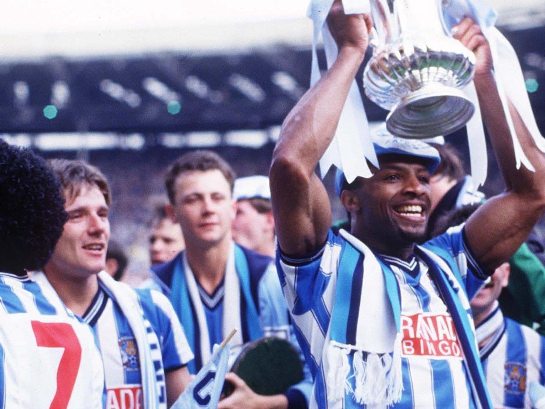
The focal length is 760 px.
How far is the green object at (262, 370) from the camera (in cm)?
283.4
